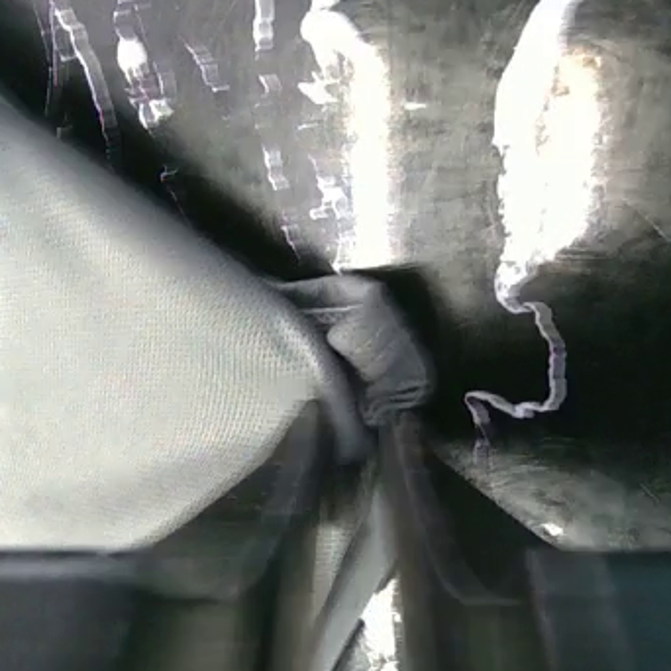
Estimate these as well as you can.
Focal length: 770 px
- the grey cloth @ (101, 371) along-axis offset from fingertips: 3.0 centimetres.
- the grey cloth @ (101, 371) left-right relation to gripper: Left.
